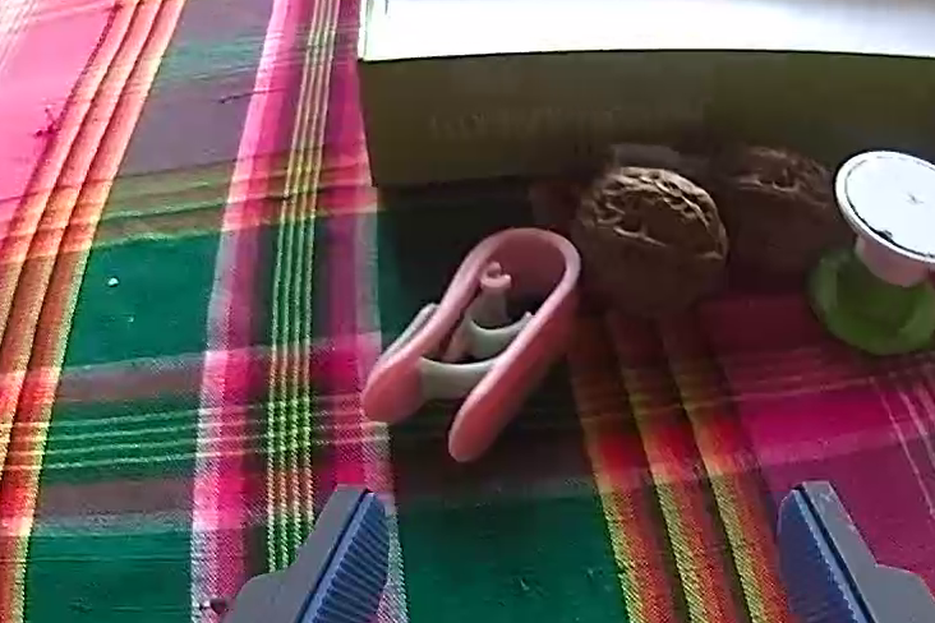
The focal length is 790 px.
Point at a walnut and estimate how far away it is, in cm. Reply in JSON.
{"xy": [649, 232], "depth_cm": 15.0}
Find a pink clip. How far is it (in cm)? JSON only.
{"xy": [465, 347], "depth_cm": 14.3}
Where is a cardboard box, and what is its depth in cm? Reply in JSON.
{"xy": [551, 8], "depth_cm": 24.1}
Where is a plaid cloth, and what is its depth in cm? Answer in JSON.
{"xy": [54, 347], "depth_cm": 14.8}
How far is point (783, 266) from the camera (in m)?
0.167
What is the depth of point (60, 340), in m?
0.149
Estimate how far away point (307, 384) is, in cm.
14.8
